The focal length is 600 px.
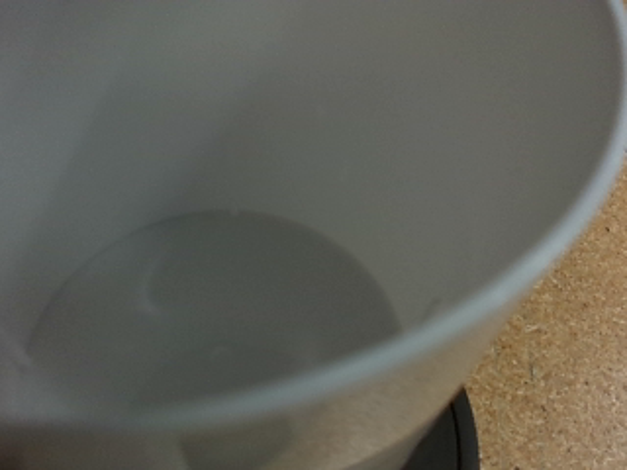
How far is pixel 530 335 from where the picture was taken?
0.20m

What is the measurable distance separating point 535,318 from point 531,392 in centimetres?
2.8

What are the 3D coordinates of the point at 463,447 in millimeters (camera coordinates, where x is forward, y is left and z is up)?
(147, -34, -52)

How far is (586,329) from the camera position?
201 millimetres

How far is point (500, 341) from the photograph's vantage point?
19.8 cm

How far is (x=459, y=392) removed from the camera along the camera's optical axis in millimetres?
165

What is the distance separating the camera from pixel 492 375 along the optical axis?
19.1 cm

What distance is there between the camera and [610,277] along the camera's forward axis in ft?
0.70

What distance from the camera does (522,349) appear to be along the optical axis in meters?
0.20

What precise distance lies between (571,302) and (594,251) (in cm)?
2.7

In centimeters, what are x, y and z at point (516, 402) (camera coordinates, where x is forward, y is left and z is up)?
(18.5, -5.9, -5.1)

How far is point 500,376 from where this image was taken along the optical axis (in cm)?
19.0

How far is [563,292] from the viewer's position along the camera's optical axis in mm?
211

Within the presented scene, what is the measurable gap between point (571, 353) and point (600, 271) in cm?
3.8

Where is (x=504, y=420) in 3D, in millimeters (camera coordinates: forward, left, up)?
(181, -54, -56)
